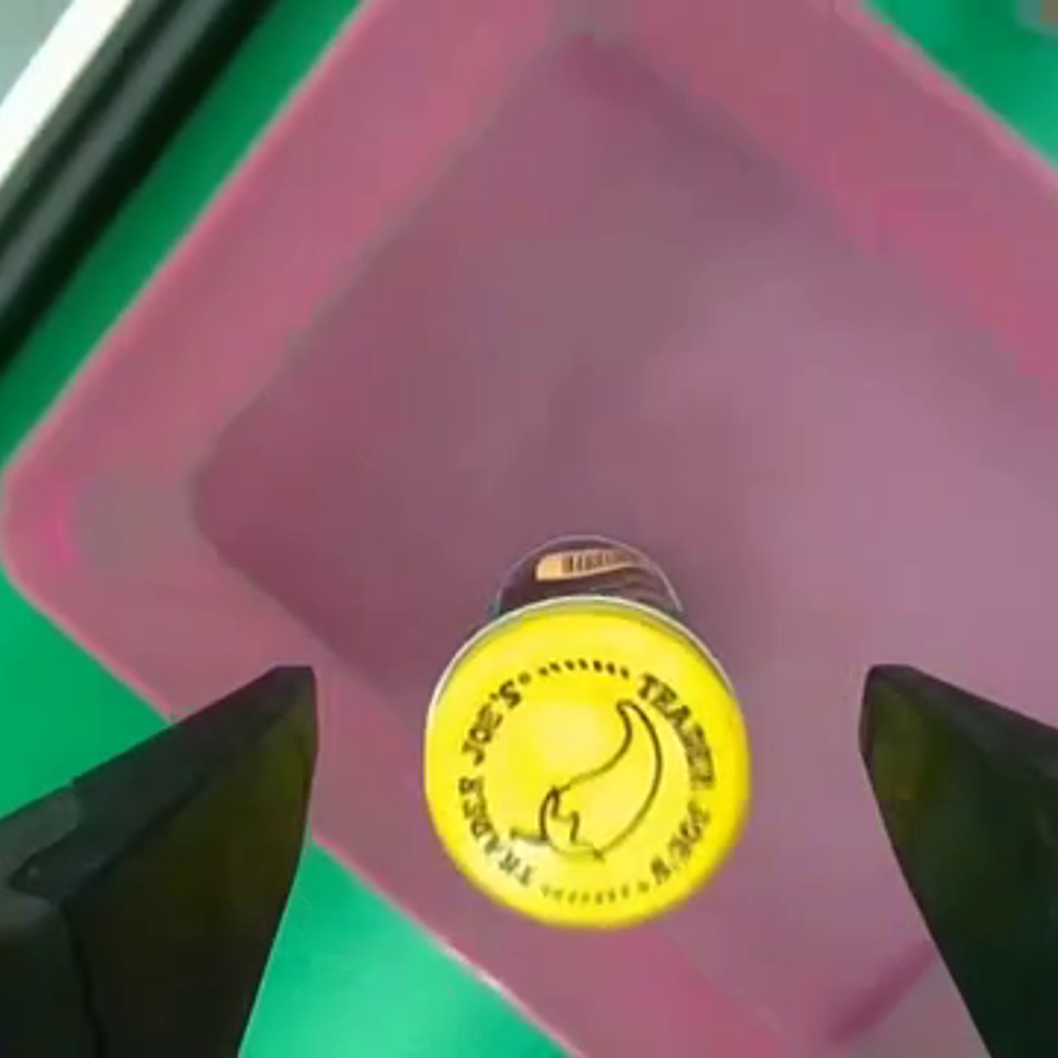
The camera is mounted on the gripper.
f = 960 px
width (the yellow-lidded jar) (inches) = 1.9
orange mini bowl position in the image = no orange mini bowl in this image
